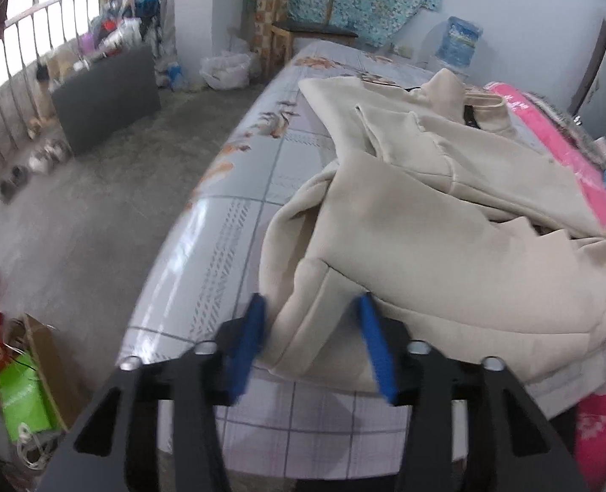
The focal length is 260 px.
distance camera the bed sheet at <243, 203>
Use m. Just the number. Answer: 0.166
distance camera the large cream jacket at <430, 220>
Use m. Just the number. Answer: 0.142
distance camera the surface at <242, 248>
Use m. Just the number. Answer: 0.147
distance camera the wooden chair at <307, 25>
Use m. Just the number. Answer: 1.068
